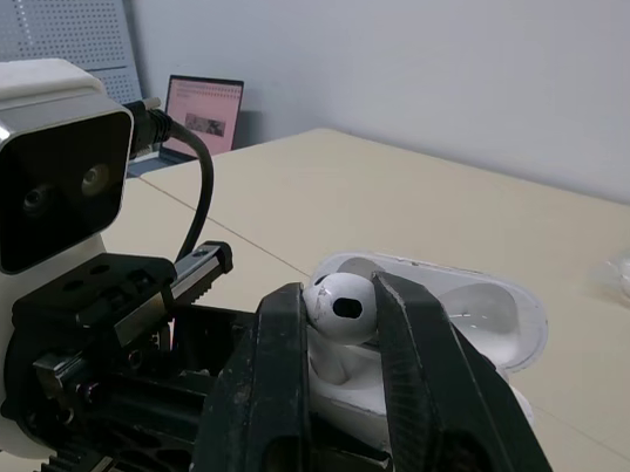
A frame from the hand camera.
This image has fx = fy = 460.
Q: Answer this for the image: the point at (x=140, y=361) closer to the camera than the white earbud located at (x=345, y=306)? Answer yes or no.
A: No
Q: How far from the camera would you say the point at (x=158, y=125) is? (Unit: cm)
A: The point at (x=158, y=125) appears at a camera distance of 15.0 cm.
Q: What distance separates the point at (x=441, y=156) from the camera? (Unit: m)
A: Measured from the camera, the point at (x=441, y=156) is 0.769 m away.
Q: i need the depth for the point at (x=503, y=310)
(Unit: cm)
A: Looking through the camera, the point at (x=503, y=310) is about 10.3 cm away.
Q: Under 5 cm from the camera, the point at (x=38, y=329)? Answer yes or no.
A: No
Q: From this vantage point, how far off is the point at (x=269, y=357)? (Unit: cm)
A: The z-distance from the camera to the point at (x=269, y=357) is 6.9 cm.
